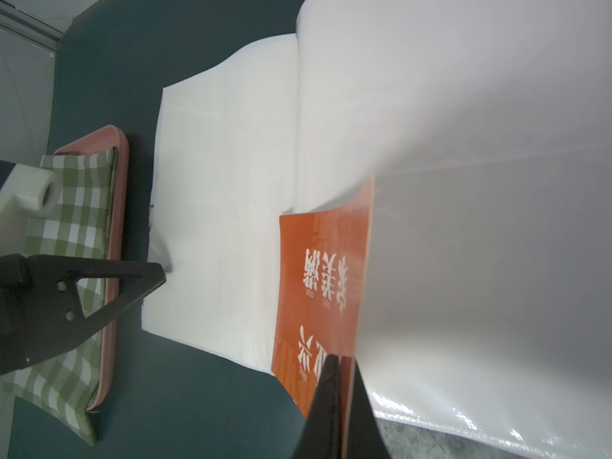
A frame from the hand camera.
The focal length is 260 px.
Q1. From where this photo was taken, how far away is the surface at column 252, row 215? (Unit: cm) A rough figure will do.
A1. Around 21 cm.

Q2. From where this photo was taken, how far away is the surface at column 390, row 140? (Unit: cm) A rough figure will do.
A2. Around 14 cm.

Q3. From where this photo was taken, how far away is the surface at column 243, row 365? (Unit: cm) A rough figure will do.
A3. Around 21 cm.

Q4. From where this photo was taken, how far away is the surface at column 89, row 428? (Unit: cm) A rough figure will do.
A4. Around 33 cm.

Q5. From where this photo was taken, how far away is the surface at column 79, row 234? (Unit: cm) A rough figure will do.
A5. Around 36 cm.

